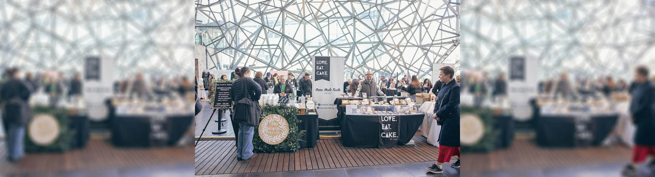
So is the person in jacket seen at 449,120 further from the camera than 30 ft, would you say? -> No
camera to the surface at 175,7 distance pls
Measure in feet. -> 6.4 ft
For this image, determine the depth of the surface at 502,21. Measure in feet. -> 5.8 ft
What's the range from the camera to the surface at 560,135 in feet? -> 5.6 ft
